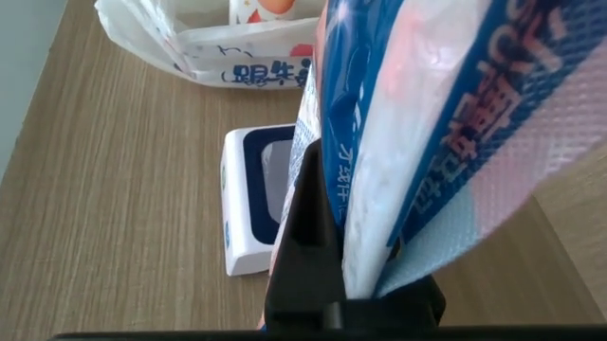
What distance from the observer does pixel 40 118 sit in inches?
10.00

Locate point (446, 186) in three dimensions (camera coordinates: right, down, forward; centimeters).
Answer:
(2.7, 0.3, 5.7)

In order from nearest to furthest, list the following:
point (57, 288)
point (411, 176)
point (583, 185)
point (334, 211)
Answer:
1. point (411, 176)
2. point (334, 211)
3. point (57, 288)
4. point (583, 185)

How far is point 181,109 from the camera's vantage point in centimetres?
29.0

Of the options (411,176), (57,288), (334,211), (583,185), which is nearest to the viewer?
(411,176)

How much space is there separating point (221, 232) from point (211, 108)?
4.93 inches

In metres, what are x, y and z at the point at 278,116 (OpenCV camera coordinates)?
(-0.025, -0.051, 0.304)

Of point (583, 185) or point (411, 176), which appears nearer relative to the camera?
point (411, 176)

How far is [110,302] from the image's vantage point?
0.647ft

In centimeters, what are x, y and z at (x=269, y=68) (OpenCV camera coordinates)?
(-3.2, -9.7, 29.9)

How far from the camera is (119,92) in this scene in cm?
28.4

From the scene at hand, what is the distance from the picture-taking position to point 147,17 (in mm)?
270

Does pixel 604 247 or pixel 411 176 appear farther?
pixel 604 247

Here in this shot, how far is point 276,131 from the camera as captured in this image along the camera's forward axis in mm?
237

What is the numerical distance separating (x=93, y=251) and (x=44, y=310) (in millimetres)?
41

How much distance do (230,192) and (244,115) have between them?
114 mm

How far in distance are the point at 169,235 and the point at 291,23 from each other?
203mm

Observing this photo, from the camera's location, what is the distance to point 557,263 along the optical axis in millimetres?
263

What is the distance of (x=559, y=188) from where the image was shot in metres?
0.269

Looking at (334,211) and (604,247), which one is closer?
(334,211)

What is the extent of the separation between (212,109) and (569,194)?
325mm

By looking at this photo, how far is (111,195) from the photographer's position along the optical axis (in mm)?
236

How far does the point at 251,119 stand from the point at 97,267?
0.565ft
